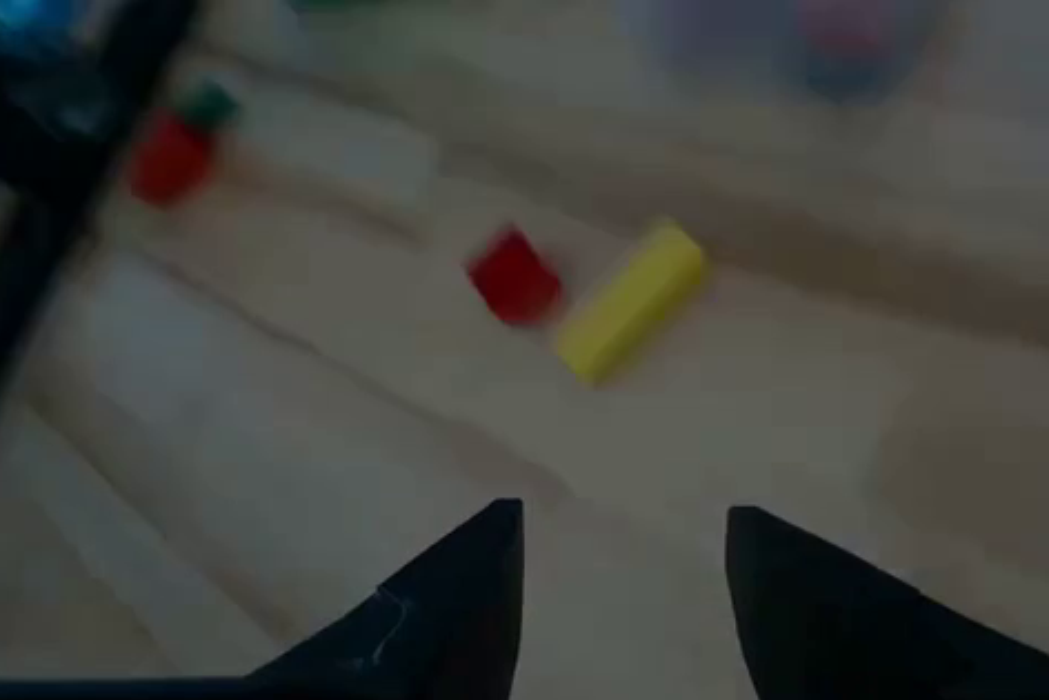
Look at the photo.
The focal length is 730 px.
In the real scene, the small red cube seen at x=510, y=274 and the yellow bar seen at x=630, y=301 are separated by 6 centimetres, point to point.
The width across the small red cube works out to 4 centimetres.
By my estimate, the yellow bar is 30 centimetres from the camera.
